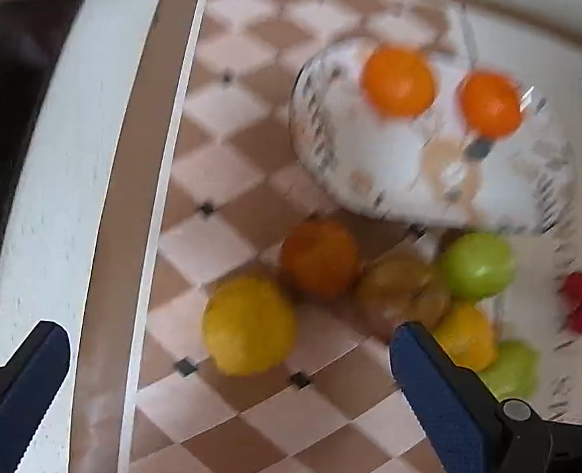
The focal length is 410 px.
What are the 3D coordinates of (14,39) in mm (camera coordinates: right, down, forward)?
(-287, -208, 316)

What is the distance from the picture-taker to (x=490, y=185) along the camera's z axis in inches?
12.88

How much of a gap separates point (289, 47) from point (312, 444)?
336 mm

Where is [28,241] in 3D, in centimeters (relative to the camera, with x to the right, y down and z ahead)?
(-21.3, 0.7, 28.1)

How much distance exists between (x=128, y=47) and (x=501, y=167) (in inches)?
14.37

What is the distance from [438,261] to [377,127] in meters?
0.121

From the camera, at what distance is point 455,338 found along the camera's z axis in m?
0.253

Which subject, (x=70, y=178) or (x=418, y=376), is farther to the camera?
(x=70, y=178)

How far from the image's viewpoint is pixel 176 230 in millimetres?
298

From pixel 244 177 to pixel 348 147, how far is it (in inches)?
3.46

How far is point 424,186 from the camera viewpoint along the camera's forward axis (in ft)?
1.047

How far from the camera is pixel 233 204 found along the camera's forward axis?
0.307m

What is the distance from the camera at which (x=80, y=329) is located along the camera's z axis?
10.74 inches

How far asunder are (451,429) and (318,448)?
0.226 meters

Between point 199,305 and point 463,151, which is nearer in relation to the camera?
point 199,305

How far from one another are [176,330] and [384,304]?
5.81 inches

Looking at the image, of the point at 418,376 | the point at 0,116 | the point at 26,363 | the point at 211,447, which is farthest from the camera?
the point at 0,116

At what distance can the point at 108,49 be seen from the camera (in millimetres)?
327

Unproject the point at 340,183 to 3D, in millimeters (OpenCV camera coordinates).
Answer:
(37, -39, 301)

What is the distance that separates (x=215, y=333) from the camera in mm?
241

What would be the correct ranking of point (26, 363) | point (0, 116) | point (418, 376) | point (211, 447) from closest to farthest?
point (26, 363) < point (418, 376) < point (211, 447) < point (0, 116)

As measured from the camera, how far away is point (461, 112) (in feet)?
1.068

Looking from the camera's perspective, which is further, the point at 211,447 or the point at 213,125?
the point at 213,125
